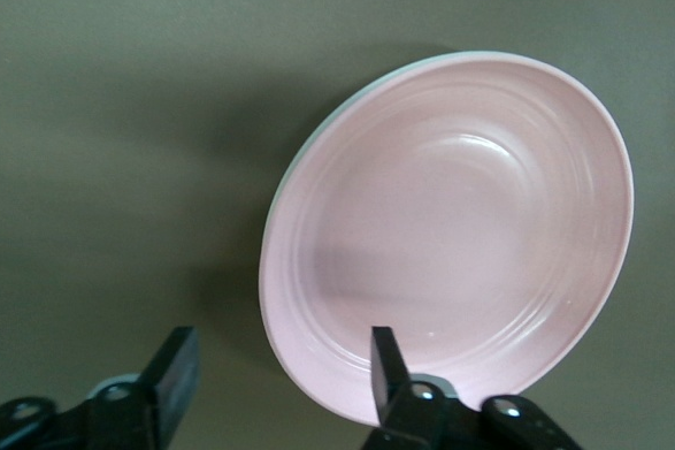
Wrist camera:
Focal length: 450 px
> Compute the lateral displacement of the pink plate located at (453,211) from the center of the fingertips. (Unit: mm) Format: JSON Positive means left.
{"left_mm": -84}
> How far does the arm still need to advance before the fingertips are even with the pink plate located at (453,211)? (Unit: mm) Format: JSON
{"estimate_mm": 70}
